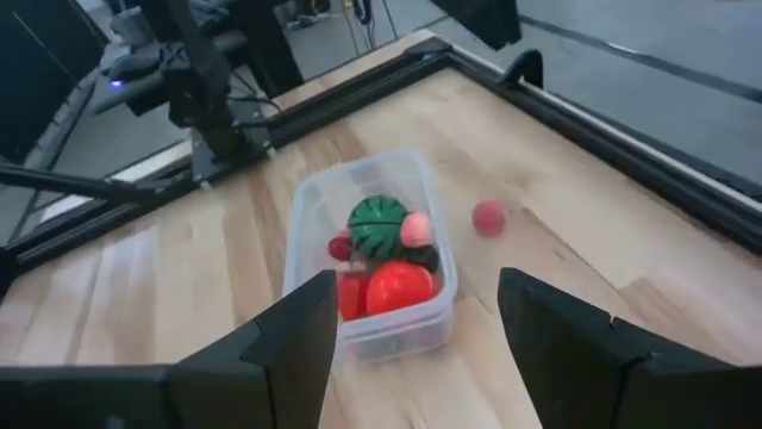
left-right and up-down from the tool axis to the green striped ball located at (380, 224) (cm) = left: 1.2 / down: 6.9
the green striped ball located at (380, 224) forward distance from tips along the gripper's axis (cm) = 21.5
